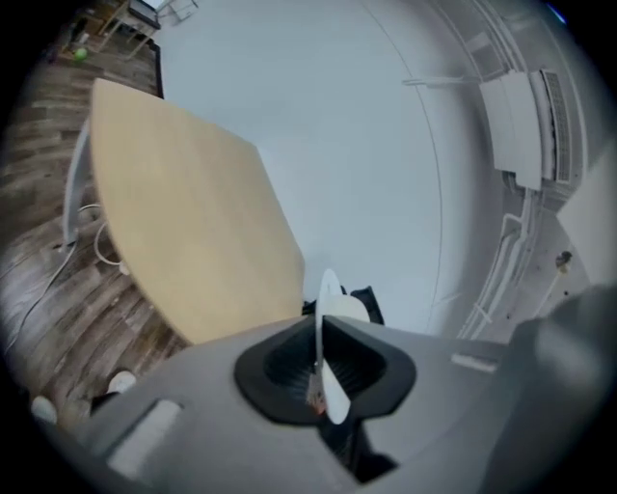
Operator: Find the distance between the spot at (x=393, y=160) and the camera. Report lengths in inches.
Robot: 37.9 inches.
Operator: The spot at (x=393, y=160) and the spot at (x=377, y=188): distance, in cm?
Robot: 26.7 centimetres.
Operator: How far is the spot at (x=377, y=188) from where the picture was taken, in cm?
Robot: 105.6 centimetres.
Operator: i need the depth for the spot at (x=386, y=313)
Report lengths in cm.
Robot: 171.5 centimetres.
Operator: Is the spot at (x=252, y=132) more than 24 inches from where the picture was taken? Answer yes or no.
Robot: Yes.
